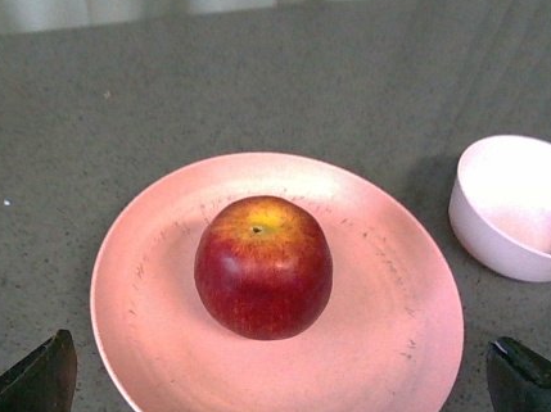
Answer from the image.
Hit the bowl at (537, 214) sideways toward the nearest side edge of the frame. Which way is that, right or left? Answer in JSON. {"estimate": "right"}
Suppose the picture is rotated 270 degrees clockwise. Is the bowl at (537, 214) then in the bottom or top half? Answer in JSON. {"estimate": "top"}
